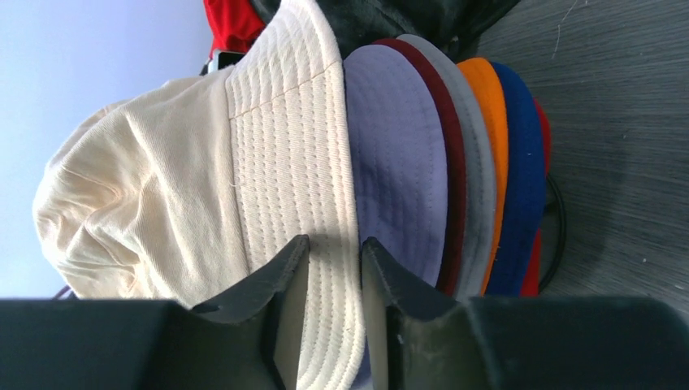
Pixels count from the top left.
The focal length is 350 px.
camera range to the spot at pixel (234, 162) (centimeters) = 15.9
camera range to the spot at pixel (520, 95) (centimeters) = 17.9
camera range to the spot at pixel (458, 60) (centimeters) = 41.4
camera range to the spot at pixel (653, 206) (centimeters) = 21.3
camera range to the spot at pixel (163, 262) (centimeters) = 16.1
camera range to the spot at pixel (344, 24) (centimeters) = 38.1
